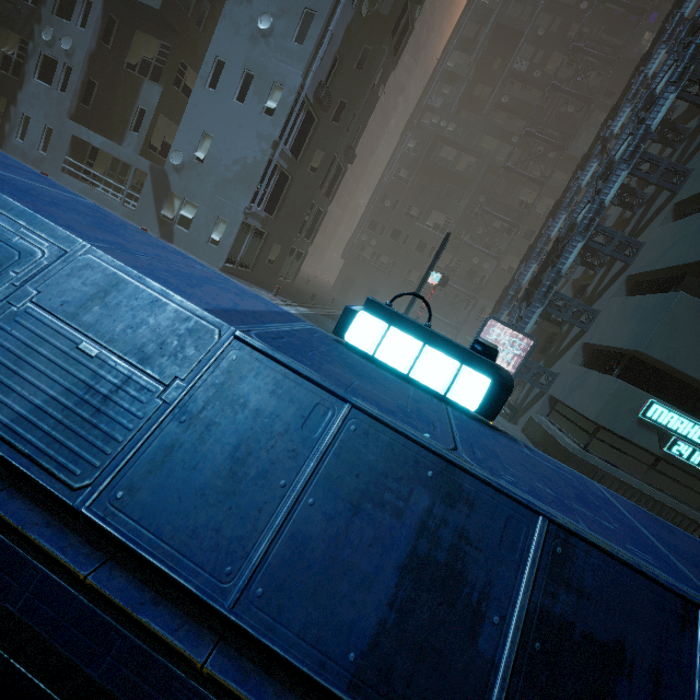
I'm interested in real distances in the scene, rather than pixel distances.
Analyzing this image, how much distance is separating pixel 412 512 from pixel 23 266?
2191 millimetres

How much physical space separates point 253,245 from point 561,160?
110 ft

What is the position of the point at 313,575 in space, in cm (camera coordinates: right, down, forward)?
(-14, 83, 129)

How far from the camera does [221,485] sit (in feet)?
4.58

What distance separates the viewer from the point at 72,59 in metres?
16.6

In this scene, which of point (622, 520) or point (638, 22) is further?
point (638, 22)

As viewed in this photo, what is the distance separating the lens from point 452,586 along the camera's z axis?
133 centimetres

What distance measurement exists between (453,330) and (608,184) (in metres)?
25.0

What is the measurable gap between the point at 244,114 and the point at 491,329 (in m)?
16.8

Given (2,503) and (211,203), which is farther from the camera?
(211,203)

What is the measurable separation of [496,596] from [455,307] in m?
37.3

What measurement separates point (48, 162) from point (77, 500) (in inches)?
926

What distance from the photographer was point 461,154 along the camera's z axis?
35.0 m

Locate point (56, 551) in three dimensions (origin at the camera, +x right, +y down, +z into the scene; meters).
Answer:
(-1.03, 0.71, 1.23)

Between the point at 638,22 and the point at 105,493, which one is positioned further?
the point at 638,22

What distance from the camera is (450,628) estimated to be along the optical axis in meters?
1.27

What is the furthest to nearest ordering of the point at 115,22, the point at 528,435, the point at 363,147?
the point at 363,147, the point at 115,22, the point at 528,435

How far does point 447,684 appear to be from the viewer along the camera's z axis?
119 cm

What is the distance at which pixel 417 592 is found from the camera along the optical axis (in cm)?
130

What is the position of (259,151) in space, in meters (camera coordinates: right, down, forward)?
(-3.91, -8.60, 15.16)

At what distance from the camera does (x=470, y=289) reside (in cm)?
3616

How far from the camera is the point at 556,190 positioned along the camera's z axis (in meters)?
34.8

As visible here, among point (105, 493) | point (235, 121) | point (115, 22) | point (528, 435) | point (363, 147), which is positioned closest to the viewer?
point (105, 493)
